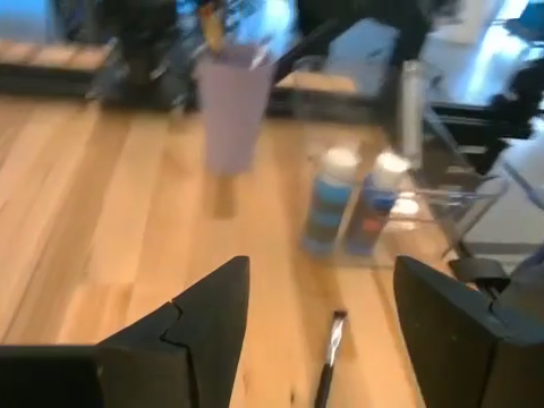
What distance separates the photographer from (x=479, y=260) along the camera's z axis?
0.363 m

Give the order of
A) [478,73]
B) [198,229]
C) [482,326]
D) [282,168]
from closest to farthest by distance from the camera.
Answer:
[482,326] < [198,229] < [282,168] < [478,73]

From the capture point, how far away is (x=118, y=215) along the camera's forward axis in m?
0.361

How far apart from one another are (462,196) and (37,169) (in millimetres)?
418

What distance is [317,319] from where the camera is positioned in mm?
302

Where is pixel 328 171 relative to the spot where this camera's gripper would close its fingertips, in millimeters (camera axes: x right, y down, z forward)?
(31, -46, 189)

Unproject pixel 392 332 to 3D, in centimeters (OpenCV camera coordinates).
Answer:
(10.1, 10.7, 30.0)

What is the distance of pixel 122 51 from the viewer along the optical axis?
46.7 cm

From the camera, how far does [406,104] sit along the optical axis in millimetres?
501

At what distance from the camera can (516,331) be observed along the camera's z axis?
2.40 inches

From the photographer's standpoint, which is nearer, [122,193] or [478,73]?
[122,193]

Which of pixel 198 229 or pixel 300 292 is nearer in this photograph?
pixel 300 292

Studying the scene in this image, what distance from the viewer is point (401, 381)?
269mm

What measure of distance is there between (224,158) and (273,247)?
0.129 m

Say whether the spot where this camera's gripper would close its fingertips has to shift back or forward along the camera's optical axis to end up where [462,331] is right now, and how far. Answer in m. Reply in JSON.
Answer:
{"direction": "back", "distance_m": 0.040}

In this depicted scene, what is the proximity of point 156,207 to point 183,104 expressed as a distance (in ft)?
0.629

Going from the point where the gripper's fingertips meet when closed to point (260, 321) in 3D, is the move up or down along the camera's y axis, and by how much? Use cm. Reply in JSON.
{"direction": "down", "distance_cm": 7.4}

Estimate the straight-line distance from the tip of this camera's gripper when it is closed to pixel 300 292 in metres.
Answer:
0.219

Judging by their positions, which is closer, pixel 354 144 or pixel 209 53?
pixel 209 53

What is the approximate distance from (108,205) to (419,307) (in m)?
0.346

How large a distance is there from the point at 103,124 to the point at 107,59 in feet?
0.462

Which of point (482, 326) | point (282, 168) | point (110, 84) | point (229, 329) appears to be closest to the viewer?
point (482, 326)

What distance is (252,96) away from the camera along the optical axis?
1.233 feet

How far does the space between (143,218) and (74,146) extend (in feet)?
0.492

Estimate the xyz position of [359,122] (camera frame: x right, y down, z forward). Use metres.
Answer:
(0.138, -0.126, 0.569)

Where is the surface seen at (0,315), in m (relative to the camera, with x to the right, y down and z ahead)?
(-0.197, 0.081, 0.272)

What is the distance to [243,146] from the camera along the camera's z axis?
1.368 feet
